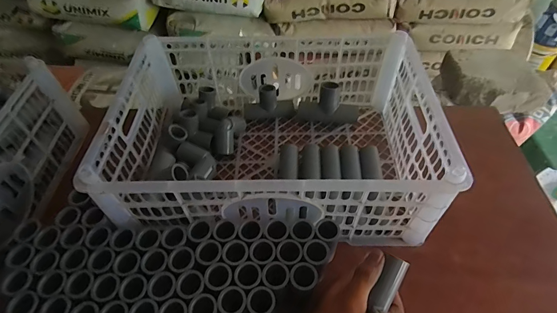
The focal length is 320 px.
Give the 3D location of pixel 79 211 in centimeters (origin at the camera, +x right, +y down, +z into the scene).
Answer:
(-23.5, 6.4, 38.1)

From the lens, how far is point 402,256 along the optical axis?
419mm

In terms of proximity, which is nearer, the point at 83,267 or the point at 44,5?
the point at 83,267

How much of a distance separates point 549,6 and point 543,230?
5.380 feet

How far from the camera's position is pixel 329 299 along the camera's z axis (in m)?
0.317

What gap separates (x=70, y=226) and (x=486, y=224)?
53.3cm

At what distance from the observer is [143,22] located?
1010 mm

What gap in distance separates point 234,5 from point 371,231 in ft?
2.697

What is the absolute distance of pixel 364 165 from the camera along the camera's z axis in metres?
0.484

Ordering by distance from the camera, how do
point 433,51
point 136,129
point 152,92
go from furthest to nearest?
1. point 433,51
2. point 152,92
3. point 136,129

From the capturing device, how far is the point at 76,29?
1008 millimetres

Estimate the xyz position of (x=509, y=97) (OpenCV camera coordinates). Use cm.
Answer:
(58.0, -14.7, 81.0)

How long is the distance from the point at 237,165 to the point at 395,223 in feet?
0.799

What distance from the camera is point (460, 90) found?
860 millimetres

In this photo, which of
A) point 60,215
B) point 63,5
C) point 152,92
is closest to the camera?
point 60,215

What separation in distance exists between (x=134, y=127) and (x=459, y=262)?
45.8 cm

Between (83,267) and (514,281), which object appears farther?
(514,281)

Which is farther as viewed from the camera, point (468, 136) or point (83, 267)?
point (468, 136)

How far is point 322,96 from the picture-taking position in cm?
54.0

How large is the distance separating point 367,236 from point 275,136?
219 mm

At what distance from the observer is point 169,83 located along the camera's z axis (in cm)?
55.0

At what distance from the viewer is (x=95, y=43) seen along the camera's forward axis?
1.031 meters

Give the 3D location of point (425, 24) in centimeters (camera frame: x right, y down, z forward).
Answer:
(49.4, -44.3, 108.6)
